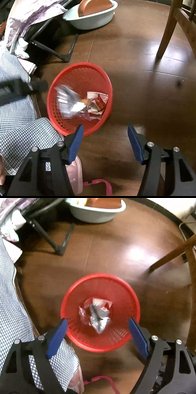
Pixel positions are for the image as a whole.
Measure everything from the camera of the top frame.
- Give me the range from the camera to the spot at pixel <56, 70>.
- 541 mm.
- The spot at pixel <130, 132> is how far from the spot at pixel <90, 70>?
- 215 mm.
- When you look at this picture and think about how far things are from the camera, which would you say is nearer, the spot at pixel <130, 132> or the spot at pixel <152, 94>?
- The spot at pixel <130, 132>.
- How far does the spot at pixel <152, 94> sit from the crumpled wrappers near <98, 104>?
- 225 mm.
